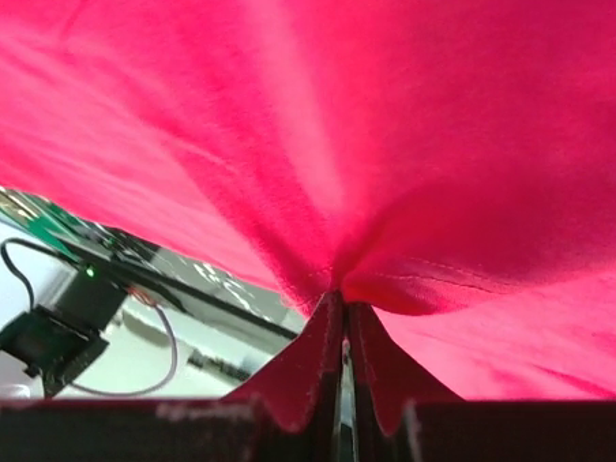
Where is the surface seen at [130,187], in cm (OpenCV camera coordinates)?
(-9.0, -2.2, 28.0)

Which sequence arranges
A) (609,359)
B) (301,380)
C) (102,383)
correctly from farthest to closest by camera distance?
1. (102,383)
2. (609,359)
3. (301,380)

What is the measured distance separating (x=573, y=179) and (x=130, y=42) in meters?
0.12

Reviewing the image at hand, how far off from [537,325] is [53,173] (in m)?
0.29

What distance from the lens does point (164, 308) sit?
2.154 feet

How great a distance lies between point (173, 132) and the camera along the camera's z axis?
0.18 metres

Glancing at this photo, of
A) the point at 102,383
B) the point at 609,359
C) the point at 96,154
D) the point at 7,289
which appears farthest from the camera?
the point at 7,289

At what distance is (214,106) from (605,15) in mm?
110

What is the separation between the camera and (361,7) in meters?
0.10

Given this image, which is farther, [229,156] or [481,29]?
[229,156]

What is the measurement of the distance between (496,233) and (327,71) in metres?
0.06

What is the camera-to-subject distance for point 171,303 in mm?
608

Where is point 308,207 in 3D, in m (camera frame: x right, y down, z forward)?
(0.000, -0.008, 0.176)

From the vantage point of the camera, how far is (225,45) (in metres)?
0.14

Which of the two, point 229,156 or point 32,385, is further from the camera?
point 32,385

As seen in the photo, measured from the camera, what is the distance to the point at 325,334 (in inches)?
4.23

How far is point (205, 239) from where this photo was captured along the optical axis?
0.978ft

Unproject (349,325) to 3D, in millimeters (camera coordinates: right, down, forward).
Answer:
(9, 21, 117)

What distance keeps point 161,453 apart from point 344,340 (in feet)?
0.27

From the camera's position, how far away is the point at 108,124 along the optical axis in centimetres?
21.9

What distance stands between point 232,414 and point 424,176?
0.11m

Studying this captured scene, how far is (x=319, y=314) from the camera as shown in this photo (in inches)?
4.84

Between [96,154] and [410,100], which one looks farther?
[96,154]
